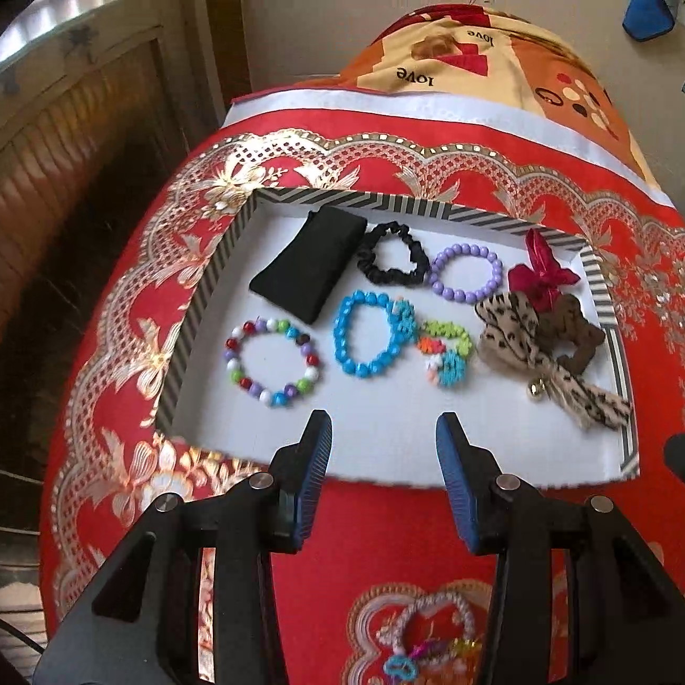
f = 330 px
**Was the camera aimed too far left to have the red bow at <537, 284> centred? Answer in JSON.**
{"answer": "yes"}

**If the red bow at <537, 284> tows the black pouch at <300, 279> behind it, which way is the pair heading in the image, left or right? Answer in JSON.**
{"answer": "right"}

